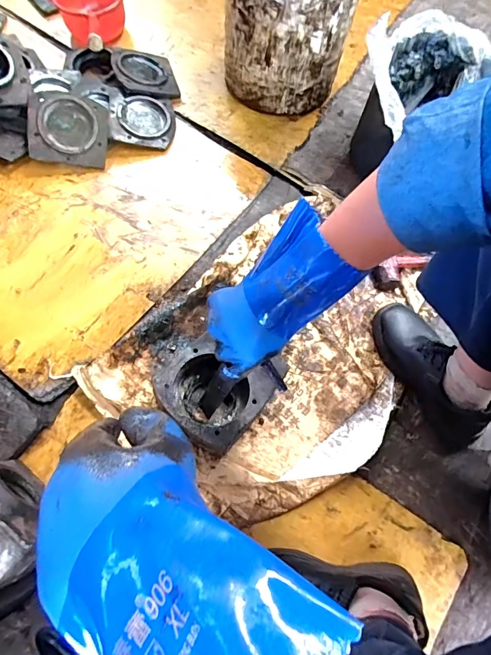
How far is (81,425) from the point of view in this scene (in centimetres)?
66.1

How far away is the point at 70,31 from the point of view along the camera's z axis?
3.337 ft

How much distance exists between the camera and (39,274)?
0.778 metres

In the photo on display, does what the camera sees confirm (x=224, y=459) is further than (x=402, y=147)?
Yes

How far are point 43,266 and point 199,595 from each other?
779mm

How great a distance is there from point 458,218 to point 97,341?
2.031ft

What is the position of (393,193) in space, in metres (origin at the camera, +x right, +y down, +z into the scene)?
(0.111, -0.100, 0.291)

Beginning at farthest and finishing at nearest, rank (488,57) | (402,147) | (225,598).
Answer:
(488,57)
(402,147)
(225,598)

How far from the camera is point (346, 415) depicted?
0.671m

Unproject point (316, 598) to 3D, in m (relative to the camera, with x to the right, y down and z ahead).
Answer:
(0.026, 0.100, 0.143)

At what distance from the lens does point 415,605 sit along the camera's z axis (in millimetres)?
503

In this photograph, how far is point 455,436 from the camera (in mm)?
634

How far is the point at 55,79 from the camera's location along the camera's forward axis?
897 millimetres

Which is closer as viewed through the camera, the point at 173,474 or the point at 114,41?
the point at 173,474

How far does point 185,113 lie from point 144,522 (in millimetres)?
962

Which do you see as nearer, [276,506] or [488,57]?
[276,506]

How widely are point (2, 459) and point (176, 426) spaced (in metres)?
0.513

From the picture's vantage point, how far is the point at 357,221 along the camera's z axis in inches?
13.18

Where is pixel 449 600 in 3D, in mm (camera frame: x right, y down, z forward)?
(304, 409, 582)

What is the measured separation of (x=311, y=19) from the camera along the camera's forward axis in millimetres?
738

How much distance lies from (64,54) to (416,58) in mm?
872

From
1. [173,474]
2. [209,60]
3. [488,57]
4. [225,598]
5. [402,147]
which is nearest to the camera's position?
[225,598]

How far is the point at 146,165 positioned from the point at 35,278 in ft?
1.143
